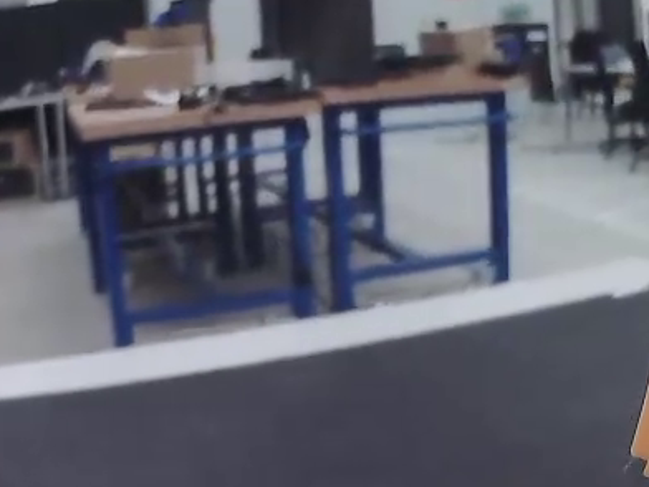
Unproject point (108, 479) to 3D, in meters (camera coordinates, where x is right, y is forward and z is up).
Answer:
(-0.190, 0.766, -0.209)

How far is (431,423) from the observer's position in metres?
0.846

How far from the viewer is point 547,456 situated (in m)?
0.754

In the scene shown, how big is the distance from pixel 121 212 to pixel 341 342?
13.891ft

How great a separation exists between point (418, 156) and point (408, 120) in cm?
410.4

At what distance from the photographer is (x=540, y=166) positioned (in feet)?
24.289

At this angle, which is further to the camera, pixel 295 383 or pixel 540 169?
pixel 540 169

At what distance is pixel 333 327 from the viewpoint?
1.172 m

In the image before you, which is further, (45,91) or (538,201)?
(45,91)

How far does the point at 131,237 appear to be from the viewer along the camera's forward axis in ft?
15.852

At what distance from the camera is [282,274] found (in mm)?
4406

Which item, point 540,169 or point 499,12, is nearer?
point 540,169

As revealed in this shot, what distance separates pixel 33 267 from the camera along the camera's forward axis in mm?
5324

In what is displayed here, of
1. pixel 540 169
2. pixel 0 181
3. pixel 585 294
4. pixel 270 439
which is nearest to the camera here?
pixel 270 439

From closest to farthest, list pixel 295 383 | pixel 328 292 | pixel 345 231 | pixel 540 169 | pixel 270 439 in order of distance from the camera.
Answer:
pixel 270 439 → pixel 295 383 → pixel 345 231 → pixel 328 292 → pixel 540 169

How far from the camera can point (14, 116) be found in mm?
7937

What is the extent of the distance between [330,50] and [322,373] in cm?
251.9

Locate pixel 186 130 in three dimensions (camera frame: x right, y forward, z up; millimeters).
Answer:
(-487, 3190, 400)

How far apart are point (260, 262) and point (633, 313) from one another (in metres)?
3.589

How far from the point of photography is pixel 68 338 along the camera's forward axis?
392.6 centimetres

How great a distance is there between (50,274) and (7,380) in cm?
425.1

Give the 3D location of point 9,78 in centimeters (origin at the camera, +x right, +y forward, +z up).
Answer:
(-290.8, 791.1, 151.5)

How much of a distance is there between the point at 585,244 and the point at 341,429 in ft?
13.541
